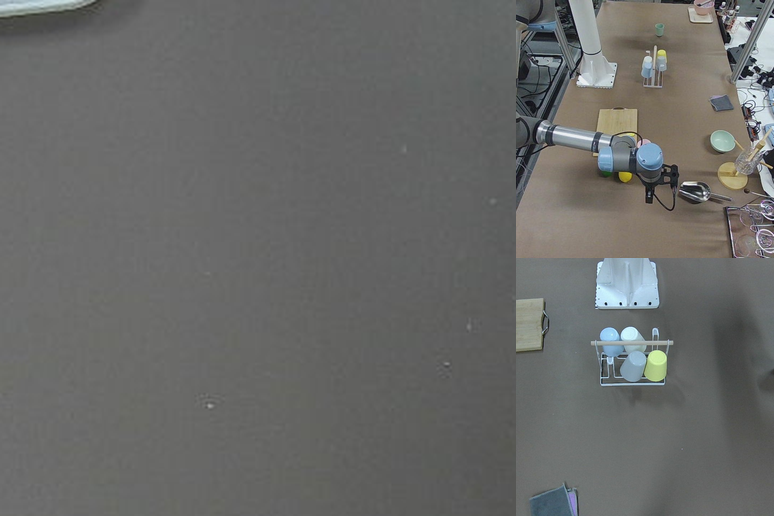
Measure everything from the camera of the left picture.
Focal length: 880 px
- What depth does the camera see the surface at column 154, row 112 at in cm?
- 41.8cm
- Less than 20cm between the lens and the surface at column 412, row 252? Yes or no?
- no
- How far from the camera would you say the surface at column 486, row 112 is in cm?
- 42.5cm
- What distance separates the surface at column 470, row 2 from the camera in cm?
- 43.6cm
